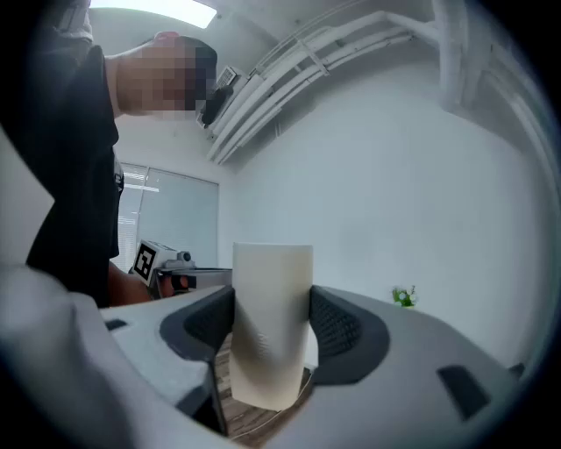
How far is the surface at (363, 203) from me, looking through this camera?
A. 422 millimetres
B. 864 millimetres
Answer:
B
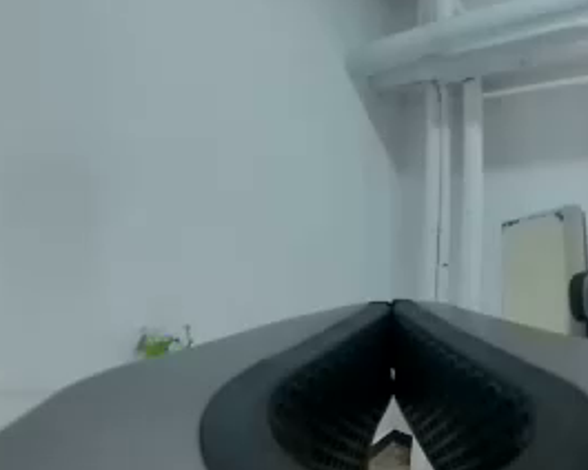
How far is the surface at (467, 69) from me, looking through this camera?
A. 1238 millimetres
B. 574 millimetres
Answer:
A
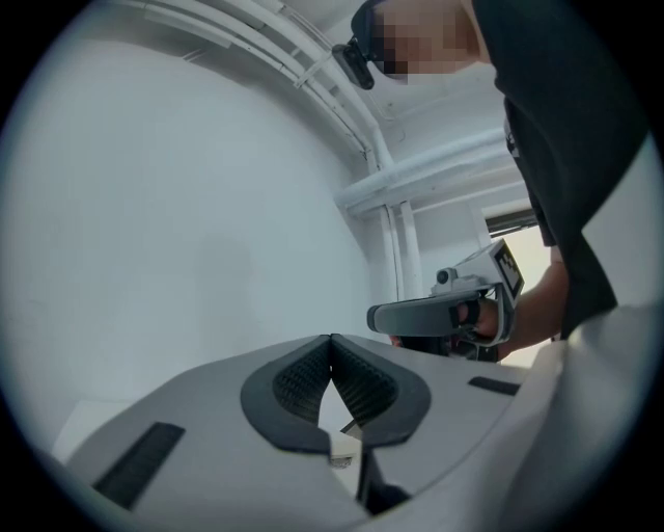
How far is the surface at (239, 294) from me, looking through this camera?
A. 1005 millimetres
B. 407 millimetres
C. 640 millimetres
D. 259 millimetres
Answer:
C
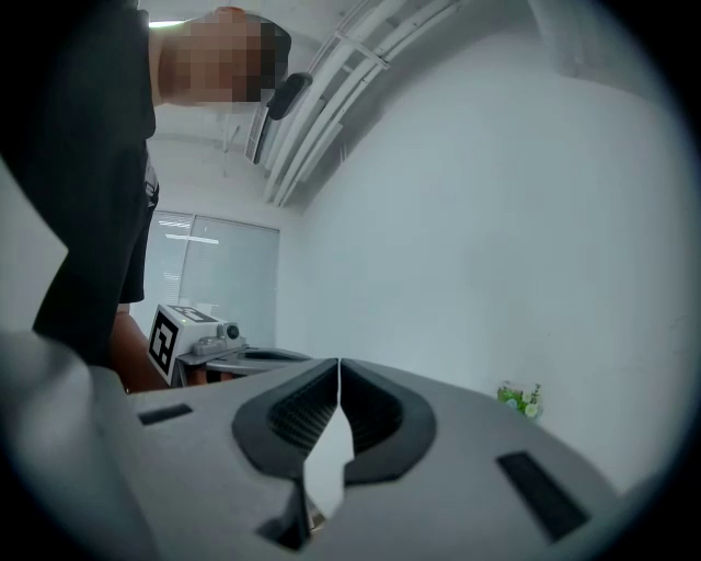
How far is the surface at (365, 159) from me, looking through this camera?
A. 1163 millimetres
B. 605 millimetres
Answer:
A
